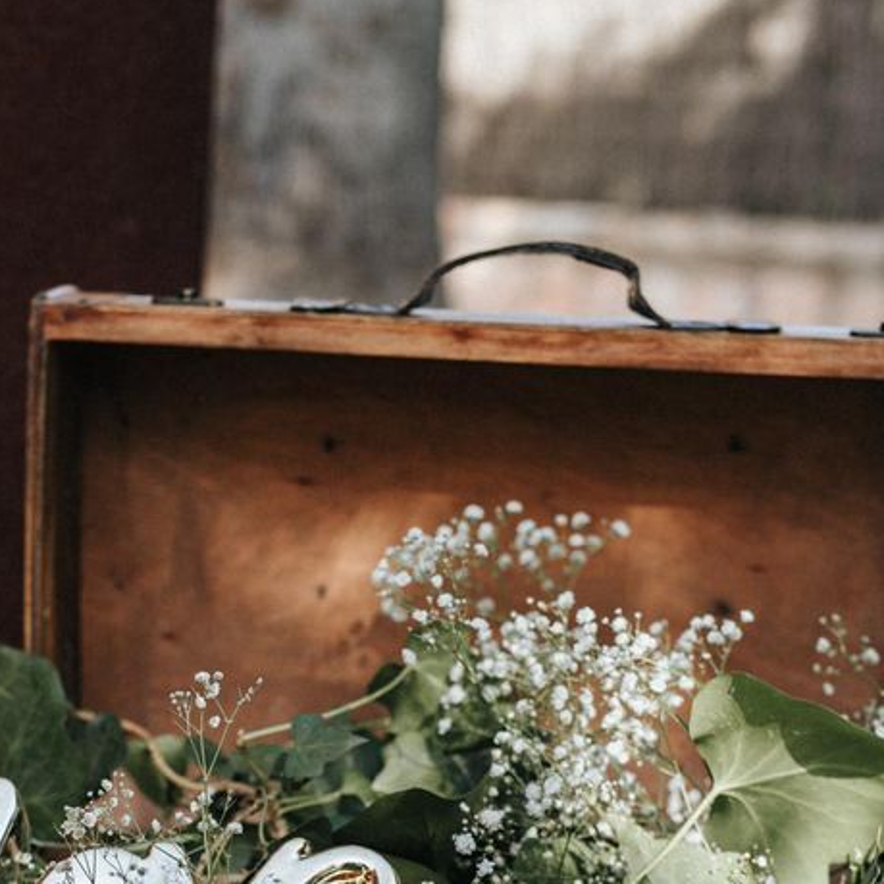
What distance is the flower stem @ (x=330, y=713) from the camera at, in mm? 748 mm
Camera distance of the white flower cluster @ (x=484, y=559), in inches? 33.2 in
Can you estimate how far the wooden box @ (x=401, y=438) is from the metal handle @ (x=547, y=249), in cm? 13.4 cm
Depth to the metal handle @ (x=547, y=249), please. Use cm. 74.4 cm
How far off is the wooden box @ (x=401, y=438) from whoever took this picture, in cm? 85.1 cm
